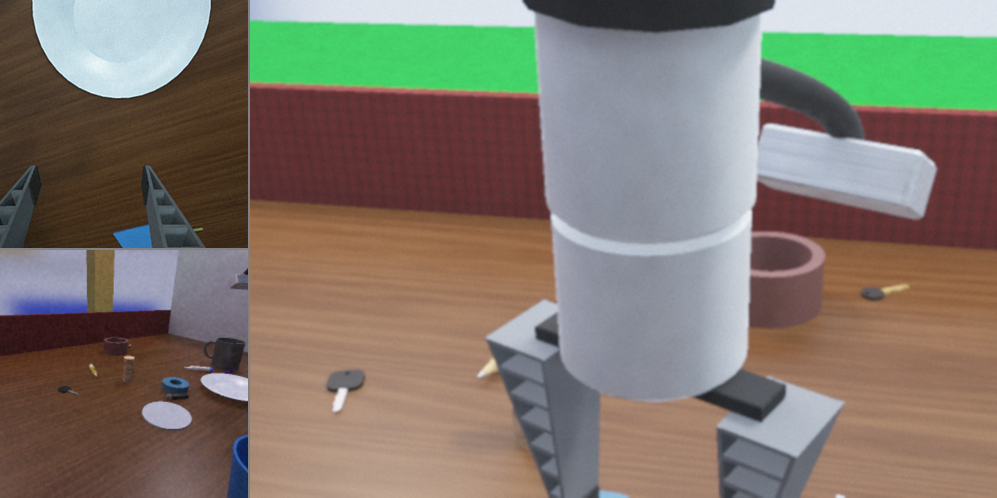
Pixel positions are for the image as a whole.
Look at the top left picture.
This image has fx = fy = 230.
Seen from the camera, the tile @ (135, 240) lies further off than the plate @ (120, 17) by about 0.207 metres.
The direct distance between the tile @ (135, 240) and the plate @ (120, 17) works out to 0.377 metres.
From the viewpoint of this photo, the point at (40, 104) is 0.281 metres away.
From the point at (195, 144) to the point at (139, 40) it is 0.161 metres.
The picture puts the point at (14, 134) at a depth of 0.303 metres.
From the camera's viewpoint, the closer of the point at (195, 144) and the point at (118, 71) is the point at (118, 71).
